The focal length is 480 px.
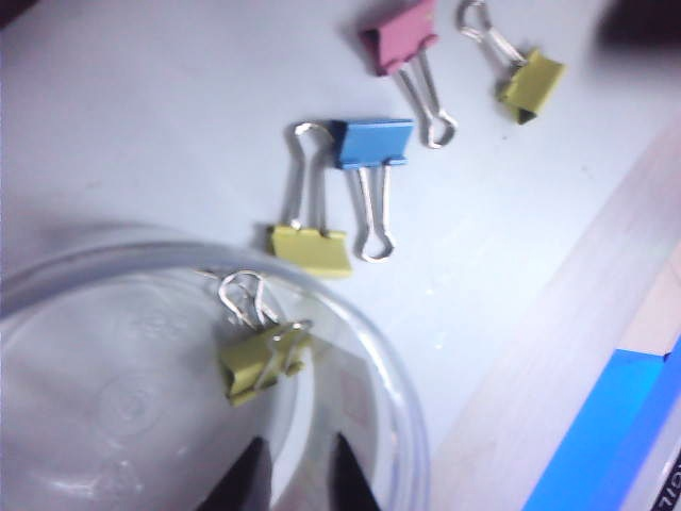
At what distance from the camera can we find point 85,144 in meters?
0.12

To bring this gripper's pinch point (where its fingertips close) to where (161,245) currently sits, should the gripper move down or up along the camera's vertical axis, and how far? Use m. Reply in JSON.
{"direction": "up", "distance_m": 0.041}

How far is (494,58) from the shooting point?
0.19 metres

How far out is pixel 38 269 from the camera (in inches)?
4.71

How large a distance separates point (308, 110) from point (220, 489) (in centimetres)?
11.1

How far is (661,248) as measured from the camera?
0.37 m

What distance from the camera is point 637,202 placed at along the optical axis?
1.138 feet

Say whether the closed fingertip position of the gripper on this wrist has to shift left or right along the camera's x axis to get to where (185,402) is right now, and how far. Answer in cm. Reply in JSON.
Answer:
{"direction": "left", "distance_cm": 3.9}

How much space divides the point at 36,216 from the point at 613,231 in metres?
0.34

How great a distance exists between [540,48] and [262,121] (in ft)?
0.42

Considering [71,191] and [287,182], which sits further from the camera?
[287,182]

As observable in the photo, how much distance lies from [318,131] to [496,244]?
92 millimetres

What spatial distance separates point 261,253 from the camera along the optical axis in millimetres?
146

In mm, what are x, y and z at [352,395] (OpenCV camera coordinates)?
(1, 48, 166)

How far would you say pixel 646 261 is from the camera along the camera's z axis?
359 millimetres

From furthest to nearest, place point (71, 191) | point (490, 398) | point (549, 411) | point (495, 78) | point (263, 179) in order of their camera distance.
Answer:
point (549, 411) > point (490, 398) > point (495, 78) > point (263, 179) > point (71, 191)

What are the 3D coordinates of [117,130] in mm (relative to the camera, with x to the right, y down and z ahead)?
(-60, -33, 125)

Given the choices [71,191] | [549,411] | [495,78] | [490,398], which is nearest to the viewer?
[71,191]

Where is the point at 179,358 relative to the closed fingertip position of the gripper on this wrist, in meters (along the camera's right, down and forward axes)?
(-0.040, -0.009, 0.044)

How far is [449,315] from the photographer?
19.2 centimetres

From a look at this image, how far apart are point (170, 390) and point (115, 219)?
5.0cm

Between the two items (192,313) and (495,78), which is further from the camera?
(495,78)

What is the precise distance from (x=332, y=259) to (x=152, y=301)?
0.05 meters

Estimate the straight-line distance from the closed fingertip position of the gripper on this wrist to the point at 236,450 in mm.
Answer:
66

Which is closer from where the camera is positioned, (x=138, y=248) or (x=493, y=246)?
(x=138, y=248)

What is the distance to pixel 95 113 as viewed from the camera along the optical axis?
0.12 meters

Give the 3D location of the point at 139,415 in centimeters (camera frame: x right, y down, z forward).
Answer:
(-5.9, 4.4, 13.6)
